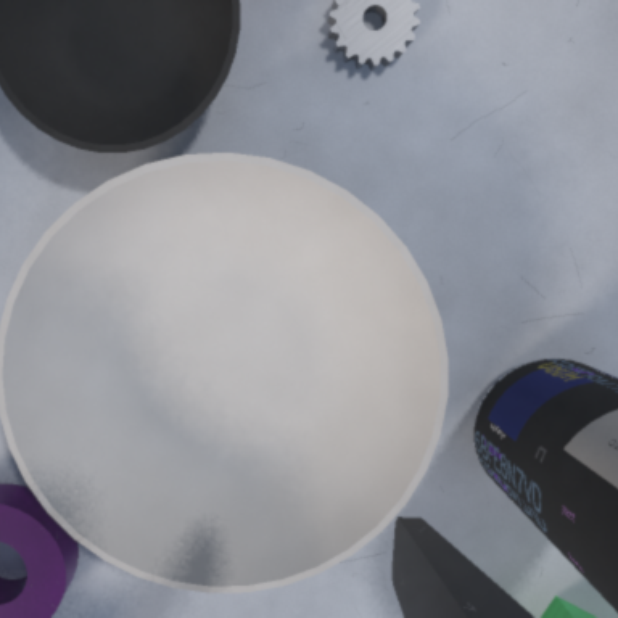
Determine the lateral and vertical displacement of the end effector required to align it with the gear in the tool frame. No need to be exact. For a straight-on approach to the gear, shift the end effector 6 cm to the right and 14 cm up.
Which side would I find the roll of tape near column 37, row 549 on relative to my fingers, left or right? In this image, the roll of tape sits on the gripper's left.
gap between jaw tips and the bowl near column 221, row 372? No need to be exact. Straight-line range from the fingertips to the bowl near column 221, row 372: 13 cm.
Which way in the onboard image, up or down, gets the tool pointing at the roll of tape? To point right at the roll of tape, the image-frame shift for the gripper is down.
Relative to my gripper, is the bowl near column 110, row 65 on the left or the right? The lateral correction needed for the bowl near column 110, row 65 is to the left.
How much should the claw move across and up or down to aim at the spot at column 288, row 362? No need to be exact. The end effector points straight at the spot at column 288, row 362 after shifting 3 cm to the right and 1 cm up.
